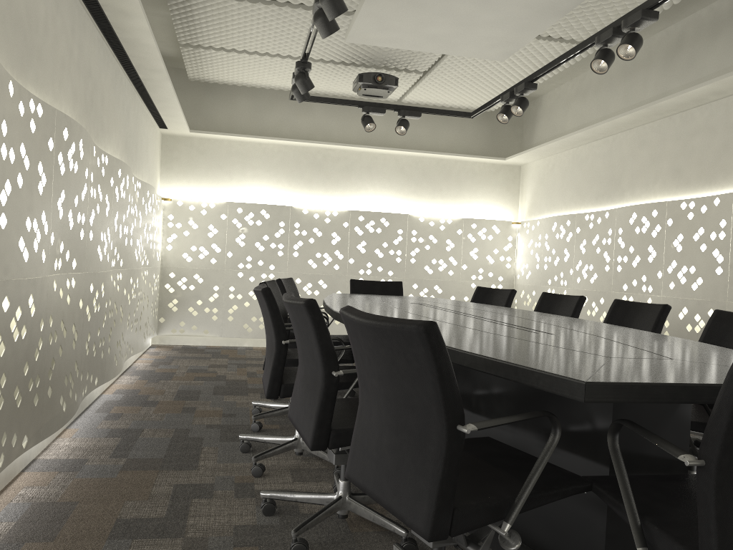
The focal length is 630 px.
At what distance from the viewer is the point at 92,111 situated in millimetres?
3314

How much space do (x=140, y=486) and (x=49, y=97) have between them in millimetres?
1583

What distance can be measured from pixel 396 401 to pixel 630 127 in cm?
419

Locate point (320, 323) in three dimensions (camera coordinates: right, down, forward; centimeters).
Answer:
(-13, 14, 185)

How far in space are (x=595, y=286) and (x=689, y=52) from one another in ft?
6.01

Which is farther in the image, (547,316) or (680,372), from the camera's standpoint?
(547,316)

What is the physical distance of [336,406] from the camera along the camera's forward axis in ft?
7.02

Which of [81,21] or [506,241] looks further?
[506,241]

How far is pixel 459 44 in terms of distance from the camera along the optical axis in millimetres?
3636

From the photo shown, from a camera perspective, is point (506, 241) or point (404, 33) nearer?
point (404, 33)

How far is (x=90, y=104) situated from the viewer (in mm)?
3261

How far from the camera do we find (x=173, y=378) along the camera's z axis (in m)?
4.47

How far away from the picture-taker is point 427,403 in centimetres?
132

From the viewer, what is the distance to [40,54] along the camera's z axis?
244 centimetres

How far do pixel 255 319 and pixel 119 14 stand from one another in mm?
3639

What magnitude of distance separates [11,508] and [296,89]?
2.82m

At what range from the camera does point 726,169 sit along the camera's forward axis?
392cm

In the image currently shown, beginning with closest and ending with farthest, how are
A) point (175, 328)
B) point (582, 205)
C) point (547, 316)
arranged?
point (547, 316), point (582, 205), point (175, 328)

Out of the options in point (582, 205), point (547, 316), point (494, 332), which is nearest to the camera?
point (494, 332)

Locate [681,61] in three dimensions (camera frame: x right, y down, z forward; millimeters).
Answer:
(2170, -1466, 4369)

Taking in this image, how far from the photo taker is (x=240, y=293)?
20.1 feet

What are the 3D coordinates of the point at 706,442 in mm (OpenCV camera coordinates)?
(601, 295, 1120)

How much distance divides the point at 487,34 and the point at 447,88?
2.32m
